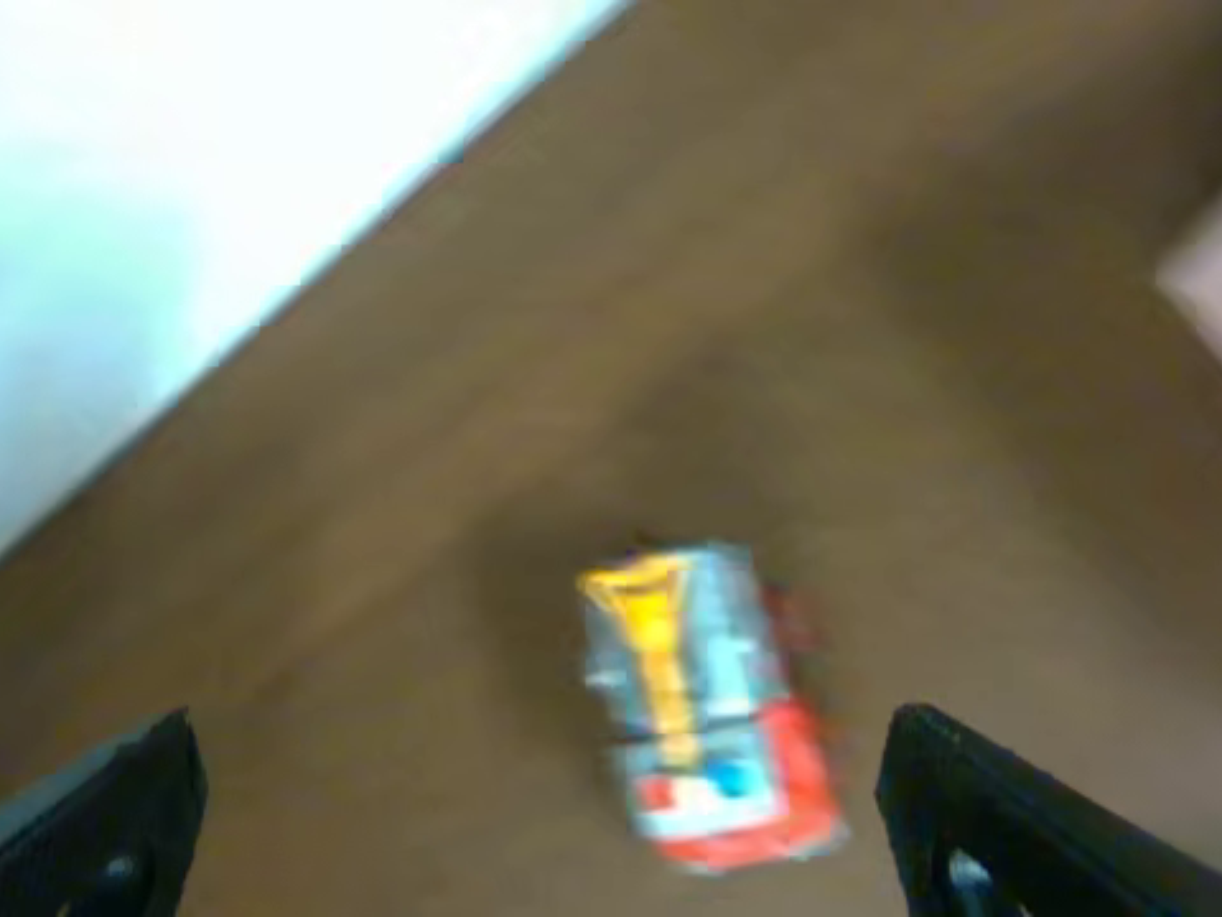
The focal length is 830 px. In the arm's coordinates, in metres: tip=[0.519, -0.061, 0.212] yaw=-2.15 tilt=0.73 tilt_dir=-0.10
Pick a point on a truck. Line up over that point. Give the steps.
Truck: at (711, 701)
Going straight down, the gripper lands at: (752, 666)
Gap right in the image ~ -0.010 m
Gap up in the image ~ -0.010 m
Image right, in the arm's axes = (cos(yaw), sin(yaw)) = (cos(-2.15), sin(-2.15)) = (-0.547, -0.837)
Image up, in the arm's axes = (-sin(yaw), cos(yaw)) = (0.837, -0.547)
Move = gap right * image right + gap up * image up = -0.010 * (-0.547, -0.837) + (-0.010) * (0.837, -0.547) = (-0.003, 0.014) m
New position = tip + move = (0.519, -0.061) + (-0.003, 0.014) = (0.516, -0.047) m
Length of the move = sqrt((-0.003)**2 + 0.014**2) = 0.014 m
Lined up already (within 0.02 m)? 0.014 < 0.02, so yes
